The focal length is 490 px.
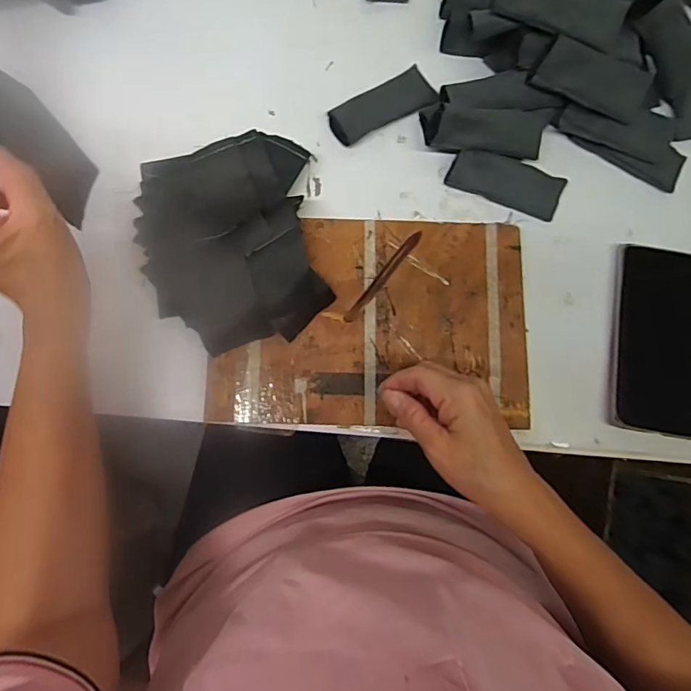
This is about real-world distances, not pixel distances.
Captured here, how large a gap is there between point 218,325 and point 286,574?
7.35 inches

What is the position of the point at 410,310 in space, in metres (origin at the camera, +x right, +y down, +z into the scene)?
(0.054, -0.033, 0.430)

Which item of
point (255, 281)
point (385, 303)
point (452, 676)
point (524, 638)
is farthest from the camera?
point (385, 303)

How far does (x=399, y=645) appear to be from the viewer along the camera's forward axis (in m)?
0.278

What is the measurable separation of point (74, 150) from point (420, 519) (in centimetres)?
38.3

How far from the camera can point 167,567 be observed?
0.493 meters

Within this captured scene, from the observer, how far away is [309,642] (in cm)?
27.9

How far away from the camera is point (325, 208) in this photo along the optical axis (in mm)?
435

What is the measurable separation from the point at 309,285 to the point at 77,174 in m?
0.192

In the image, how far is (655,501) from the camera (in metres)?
1.022

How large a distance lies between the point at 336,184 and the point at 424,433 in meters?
0.233

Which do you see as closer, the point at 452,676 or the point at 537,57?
the point at 452,676

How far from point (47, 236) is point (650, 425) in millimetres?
490

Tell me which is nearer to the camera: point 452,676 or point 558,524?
point 452,676

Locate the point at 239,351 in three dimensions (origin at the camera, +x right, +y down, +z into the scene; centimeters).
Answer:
(-9.1, 0.3, 40.7)

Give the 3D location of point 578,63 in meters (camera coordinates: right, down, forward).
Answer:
(0.191, -0.235, 0.400)

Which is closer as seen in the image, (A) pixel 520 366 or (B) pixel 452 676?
(B) pixel 452 676

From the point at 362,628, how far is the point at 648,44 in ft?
1.602

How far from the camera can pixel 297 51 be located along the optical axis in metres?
0.445

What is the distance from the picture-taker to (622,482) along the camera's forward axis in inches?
42.09

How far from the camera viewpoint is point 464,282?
43.6 centimetres

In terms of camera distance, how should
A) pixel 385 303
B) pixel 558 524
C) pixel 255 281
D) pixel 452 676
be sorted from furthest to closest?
1. pixel 385 303
2. pixel 255 281
3. pixel 558 524
4. pixel 452 676

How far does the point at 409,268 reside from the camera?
0.426 metres
